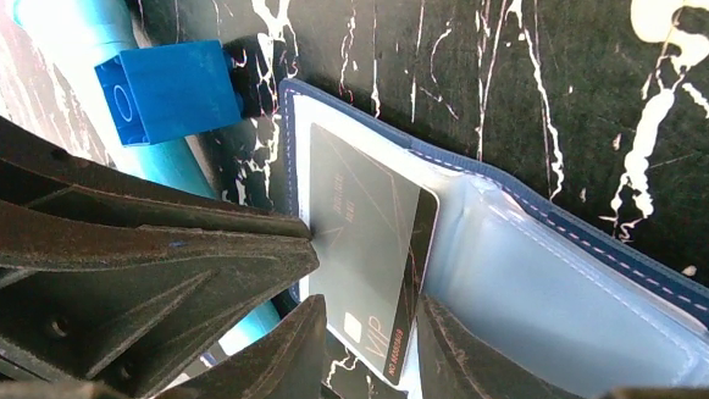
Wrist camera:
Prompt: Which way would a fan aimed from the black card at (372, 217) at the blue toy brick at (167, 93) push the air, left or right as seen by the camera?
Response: left

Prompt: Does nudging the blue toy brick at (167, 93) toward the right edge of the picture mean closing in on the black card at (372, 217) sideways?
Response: yes

